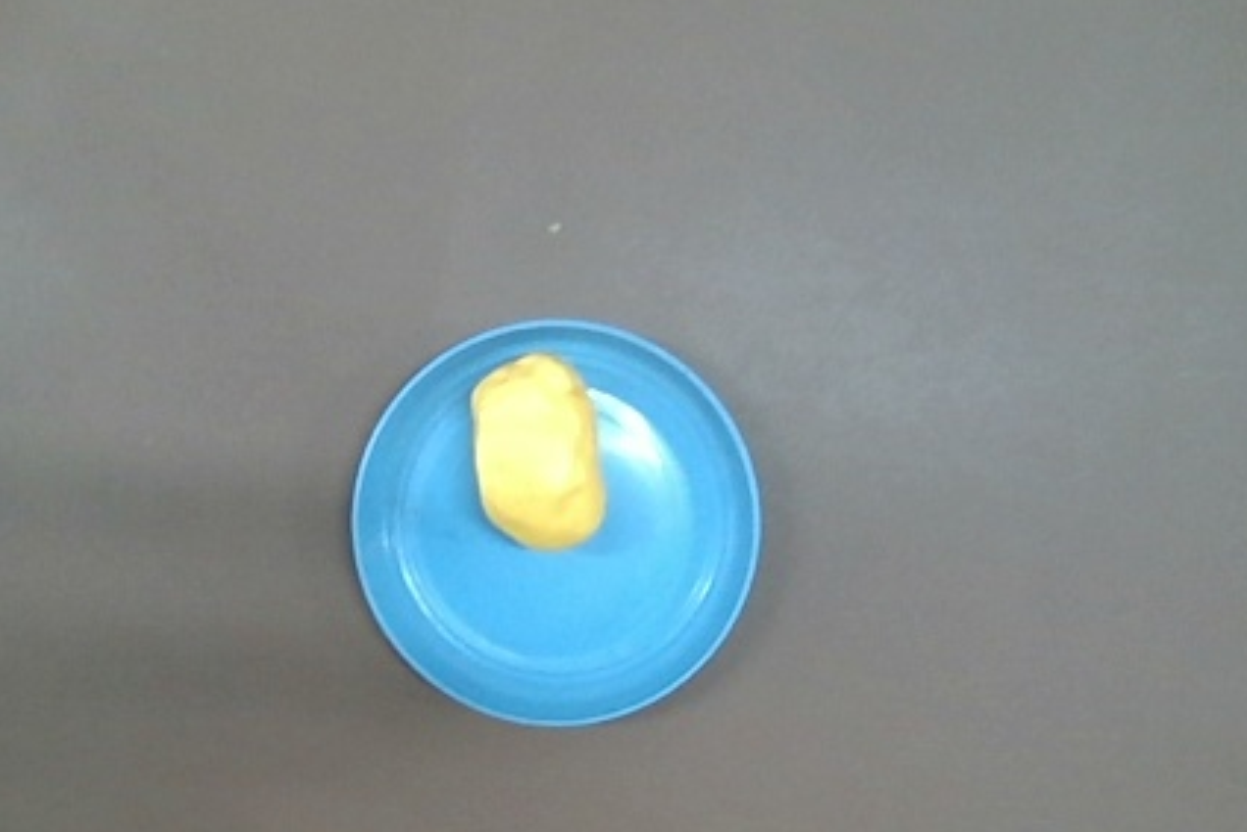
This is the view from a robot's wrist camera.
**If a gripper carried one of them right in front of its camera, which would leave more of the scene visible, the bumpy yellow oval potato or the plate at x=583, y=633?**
the bumpy yellow oval potato

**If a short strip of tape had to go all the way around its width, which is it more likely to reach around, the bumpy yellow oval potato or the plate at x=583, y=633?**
the bumpy yellow oval potato

